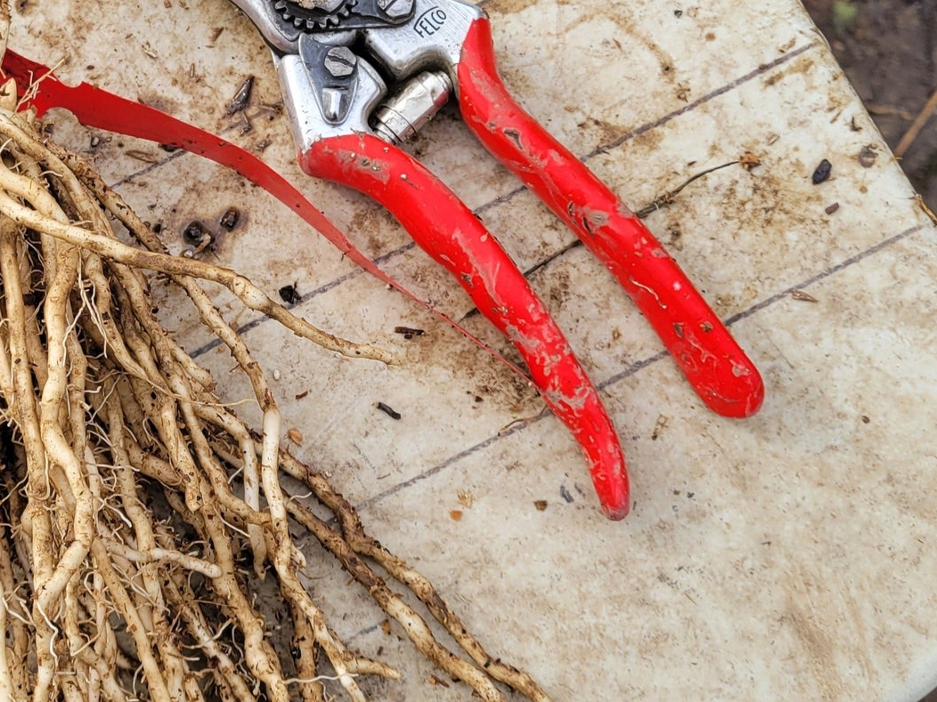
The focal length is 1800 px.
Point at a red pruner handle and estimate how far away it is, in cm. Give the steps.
Position in the image: (607, 233)
Opposite edges: (461, 49), (753, 409)
Size in the image = sqrt((753 - 461)^2 + (409 - 49)^2) = 464 px
Actual size: about 11.5 cm
Depth = focal length * actual size / size in the image = 1800 * 11.5 / 464 = 44.6 cm
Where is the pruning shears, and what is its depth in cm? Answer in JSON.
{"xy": [392, 91], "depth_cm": 46.1}
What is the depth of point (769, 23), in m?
0.473
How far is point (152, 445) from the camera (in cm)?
45.2
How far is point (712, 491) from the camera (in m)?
0.458
